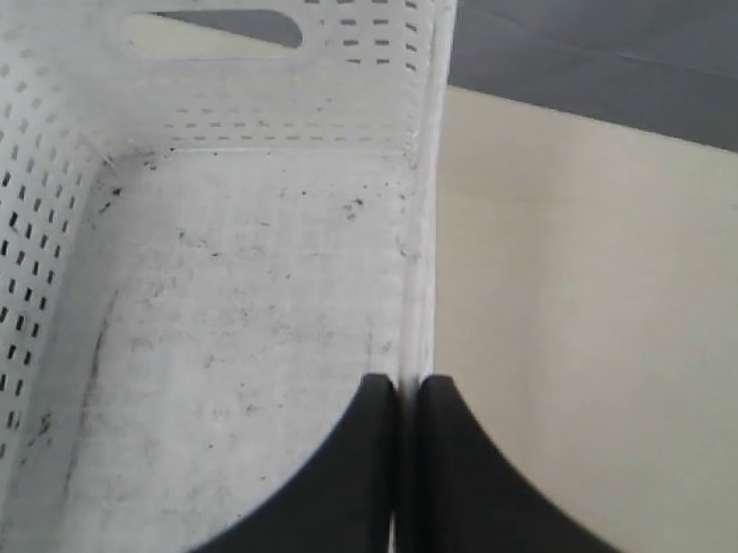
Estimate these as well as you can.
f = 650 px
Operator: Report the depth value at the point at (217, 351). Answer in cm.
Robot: Close to 20.5 cm.
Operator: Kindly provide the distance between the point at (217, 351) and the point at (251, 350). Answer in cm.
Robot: roughly 1.1 cm
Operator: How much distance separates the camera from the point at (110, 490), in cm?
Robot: Roughly 19.6 cm from the viewpoint.
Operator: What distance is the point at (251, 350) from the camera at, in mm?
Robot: Close to 203 mm.
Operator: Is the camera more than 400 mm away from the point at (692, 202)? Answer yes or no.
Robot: No.
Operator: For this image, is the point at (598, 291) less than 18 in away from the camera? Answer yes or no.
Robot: Yes.
